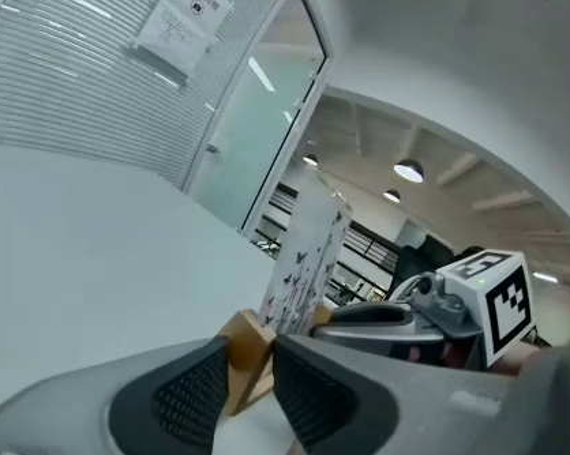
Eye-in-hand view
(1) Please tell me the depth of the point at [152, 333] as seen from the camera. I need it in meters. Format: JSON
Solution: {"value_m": 0.190}
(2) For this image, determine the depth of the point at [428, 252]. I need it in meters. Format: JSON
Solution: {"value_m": 1.344}
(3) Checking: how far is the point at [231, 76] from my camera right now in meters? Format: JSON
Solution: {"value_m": 1.017}
